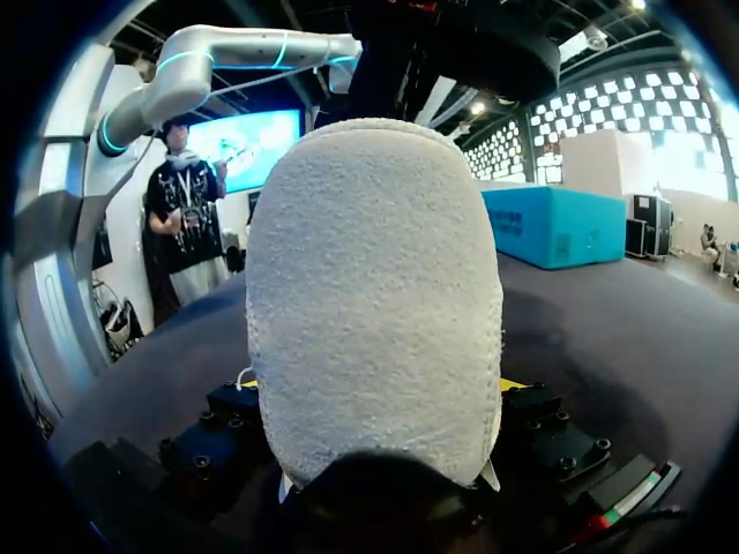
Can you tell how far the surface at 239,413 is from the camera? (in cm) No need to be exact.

around 7 cm

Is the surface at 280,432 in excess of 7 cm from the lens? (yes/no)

no

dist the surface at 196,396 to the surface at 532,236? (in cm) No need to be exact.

around 51 cm

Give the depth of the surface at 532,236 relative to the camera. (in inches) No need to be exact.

around 15 in

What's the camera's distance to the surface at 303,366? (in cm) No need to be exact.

around 5 cm

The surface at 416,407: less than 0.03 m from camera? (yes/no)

no

